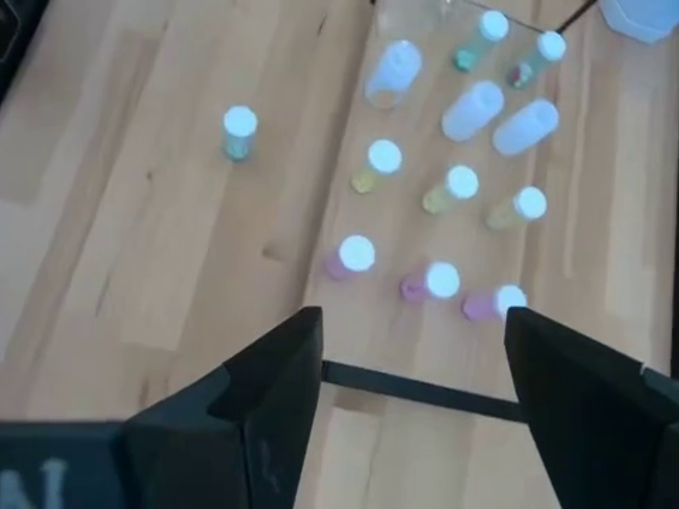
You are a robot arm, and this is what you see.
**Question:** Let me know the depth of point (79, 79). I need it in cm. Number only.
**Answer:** 41.3

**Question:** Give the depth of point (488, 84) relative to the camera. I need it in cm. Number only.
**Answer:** 39.0

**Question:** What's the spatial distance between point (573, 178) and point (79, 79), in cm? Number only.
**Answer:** 51.7

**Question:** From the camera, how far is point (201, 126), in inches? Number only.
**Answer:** 16.9

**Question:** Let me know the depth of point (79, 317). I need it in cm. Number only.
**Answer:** 37.7

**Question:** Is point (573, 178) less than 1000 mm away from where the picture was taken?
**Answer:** Yes

